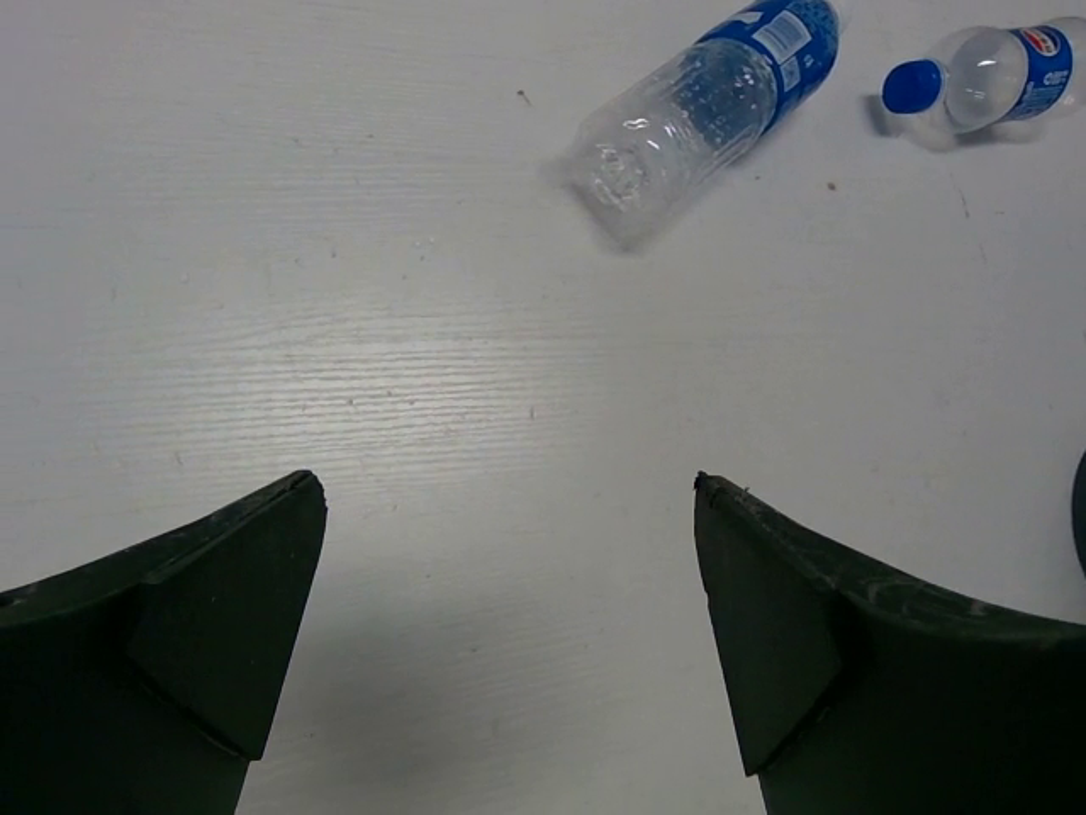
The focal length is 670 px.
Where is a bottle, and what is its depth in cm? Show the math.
Pixel: (638, 160)
Edges: (673, 59), (751, 146)
Span in the image = √((751 − 673)² + (146 − 59)²) = 117 px
True span ≈ 7.0 cm
Distance from the camera = focal length × true span / span in the image = 670 × 7.0 / 117 = 40.1 cm
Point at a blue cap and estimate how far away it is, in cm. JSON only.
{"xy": [910, 89], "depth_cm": 41.0}
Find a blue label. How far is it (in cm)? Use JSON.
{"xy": [1049, 51], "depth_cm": 41.2}
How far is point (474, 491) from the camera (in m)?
0.33
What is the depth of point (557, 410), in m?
0.34
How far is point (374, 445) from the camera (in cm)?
31.6
